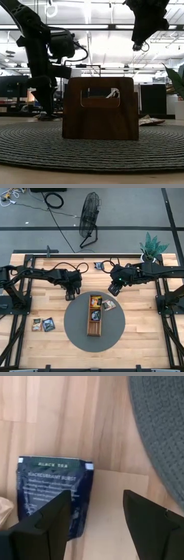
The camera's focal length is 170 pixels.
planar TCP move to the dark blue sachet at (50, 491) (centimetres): 3 left, 0 up
